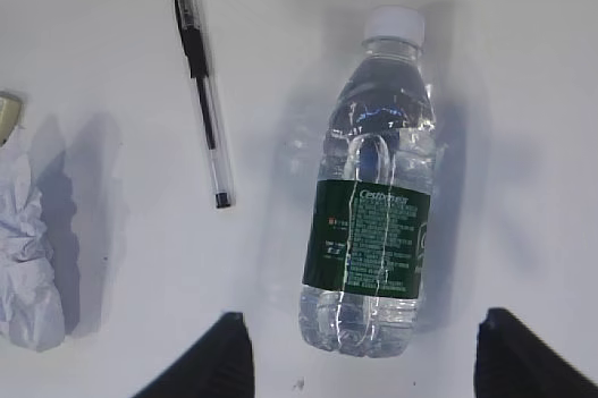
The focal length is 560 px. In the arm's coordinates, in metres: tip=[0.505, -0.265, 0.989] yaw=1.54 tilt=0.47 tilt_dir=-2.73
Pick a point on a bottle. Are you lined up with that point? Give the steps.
Bottle: at (364, 262)
Going straight down, the gripper lands at: (422, 259)
Gap right in the image ~ -0.025 m
Gap up in the image ~ 0.000 m
Image right, in the arm's axes = (cos(yaw), sin(yaw)) = (cos(1.54), sin(1.54)) = (0.031, 1.000)
Image up, in the arm's axes = (-sin(yaw), cos(yaw)) = (-1.000, 0.031)
Move = gap right * image right + gap up * image up = -0.025 * (0.031, 1.000) + 0.000 * (-1.000, 0.031) = (-0.001, -0.025) m
Target = tip + move = (0.505, -0.265) + (-0.001, -0.025) = (0.504, -0.290) m
Length of the move = sqrt((-0.001)**2 + (-0.025)**2) = 0.025 m
Lined up (within 0.02 m)? 0.025 >= 0.02, so no
